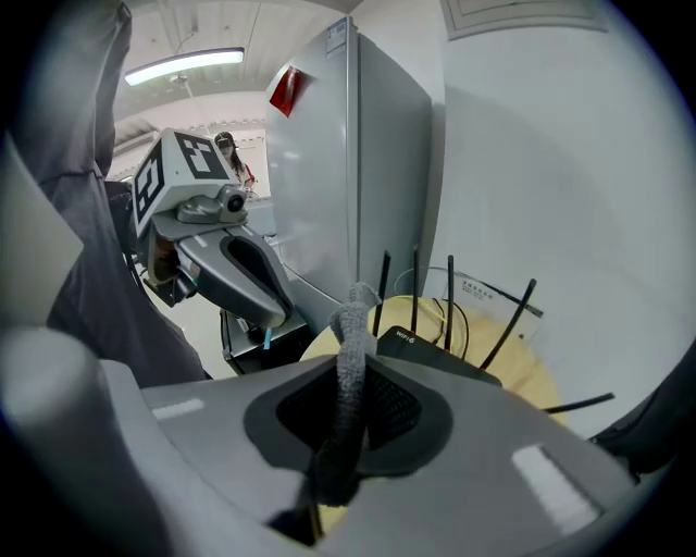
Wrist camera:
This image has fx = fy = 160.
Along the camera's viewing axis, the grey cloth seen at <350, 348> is 9.0 cm out.
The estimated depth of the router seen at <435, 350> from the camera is 27.7 cm.
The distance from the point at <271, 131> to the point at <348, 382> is 82.1 cm.
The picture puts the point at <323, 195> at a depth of 42.0 cm.
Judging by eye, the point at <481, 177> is 34.2 cm from the camera.
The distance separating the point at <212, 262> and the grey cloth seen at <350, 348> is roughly 10.8 cm.
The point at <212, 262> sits 9.4 cm from the camera.
